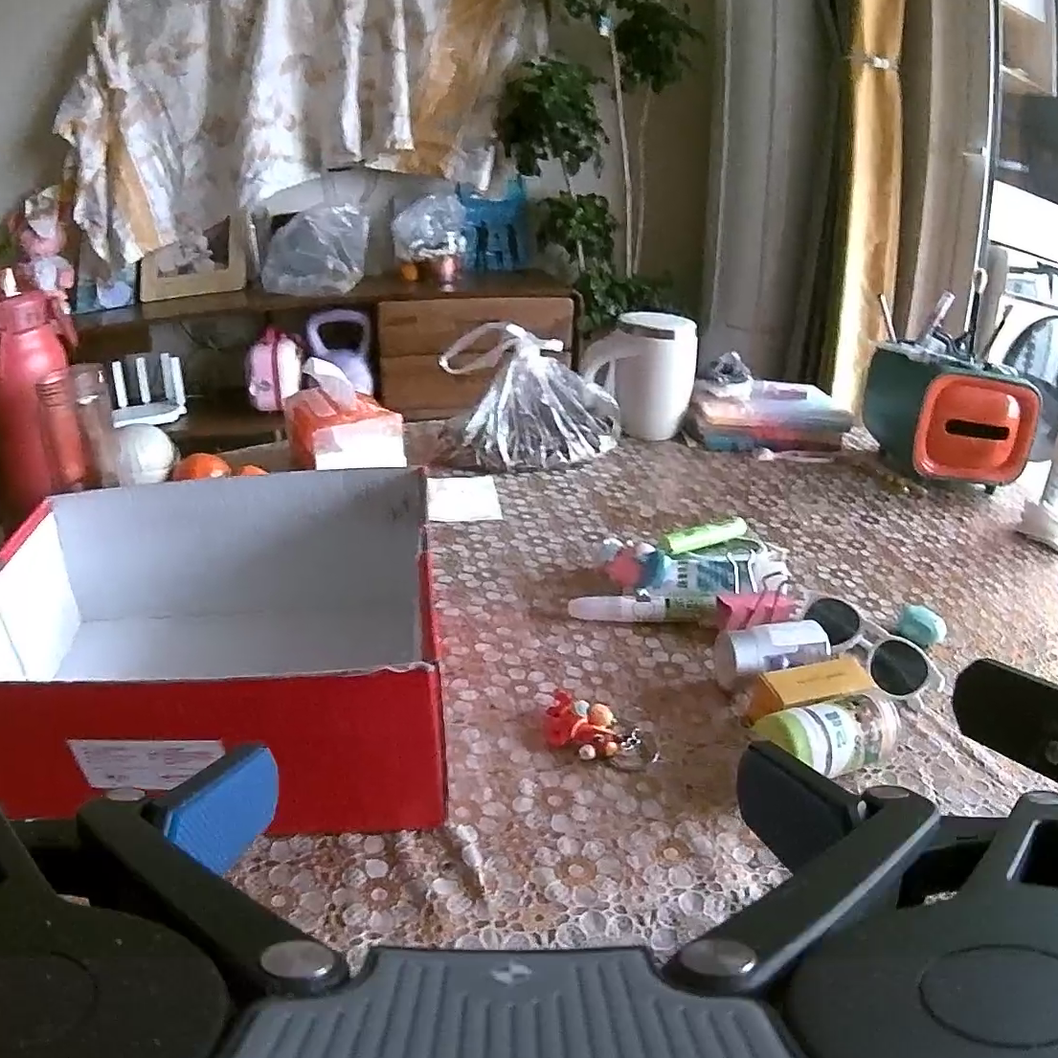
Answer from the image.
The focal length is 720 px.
<question>Which of the white mug or the red jug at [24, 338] would a ball rolled straight from the camera at constant speed take longer to hit, if aimed at each in turn?</question>
<answer>the white mug</answer>
<question>In a selfie-style mirrored version of this photo, is the red jug on the right side?</question>
<answer>yes</answer>
<question>If the red jug were knocked straight sideways toward the closer of the photo's left and right edges, which edge would it head for, right or left?</question>
<answer>left</answer>
